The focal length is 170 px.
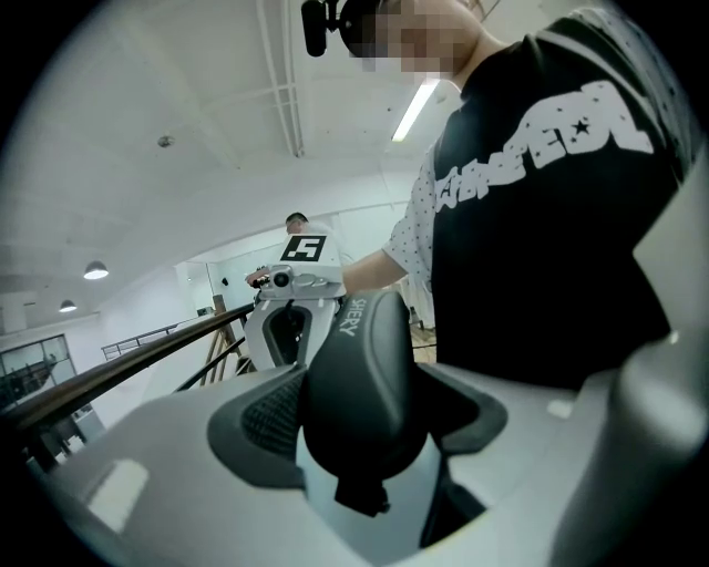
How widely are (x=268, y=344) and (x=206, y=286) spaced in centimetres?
565.8

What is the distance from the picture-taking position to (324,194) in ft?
9.395

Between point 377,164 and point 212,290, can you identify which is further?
point 212,290

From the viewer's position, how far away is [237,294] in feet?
14.262

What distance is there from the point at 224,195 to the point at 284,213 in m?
1.287

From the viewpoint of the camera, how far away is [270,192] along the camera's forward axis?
2.646 meters

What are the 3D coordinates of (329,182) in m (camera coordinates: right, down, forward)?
(-0.569, -1.888, 2.861)

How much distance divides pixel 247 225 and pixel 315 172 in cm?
160.0

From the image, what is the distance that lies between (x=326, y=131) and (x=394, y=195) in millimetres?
1771

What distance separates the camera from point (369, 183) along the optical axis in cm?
300.8

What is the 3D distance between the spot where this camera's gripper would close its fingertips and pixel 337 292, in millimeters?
94

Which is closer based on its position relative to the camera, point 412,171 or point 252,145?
point 252,145

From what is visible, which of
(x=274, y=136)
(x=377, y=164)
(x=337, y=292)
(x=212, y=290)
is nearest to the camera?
(x=337, y=292)

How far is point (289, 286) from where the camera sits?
0.172 meters

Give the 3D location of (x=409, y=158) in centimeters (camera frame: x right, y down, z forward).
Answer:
(108.5, -269.5, 309.4)

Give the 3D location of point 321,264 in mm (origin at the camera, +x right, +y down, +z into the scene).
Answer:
(-42, -20, 183)

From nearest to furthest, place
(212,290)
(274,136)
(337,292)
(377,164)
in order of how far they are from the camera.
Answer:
(337,292) < (274,136) < (377,164) < (212,290)

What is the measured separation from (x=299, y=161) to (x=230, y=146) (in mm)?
1291

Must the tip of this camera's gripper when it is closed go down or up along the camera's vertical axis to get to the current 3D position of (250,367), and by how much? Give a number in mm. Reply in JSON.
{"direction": "down", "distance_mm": 509}

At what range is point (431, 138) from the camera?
263.9cm

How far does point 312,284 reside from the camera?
0.593 feet

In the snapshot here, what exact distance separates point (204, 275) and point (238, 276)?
3.321 feet

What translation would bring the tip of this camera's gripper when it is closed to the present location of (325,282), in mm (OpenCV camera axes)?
(-47, -52, 78)

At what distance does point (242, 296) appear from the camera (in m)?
4.381

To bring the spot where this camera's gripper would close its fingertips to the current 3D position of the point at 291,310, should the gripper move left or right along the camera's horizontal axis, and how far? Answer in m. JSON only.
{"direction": "left", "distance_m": 0.080}

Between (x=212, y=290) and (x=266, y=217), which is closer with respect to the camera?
(x=266, y=217)

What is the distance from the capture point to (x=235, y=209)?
8.273 ft
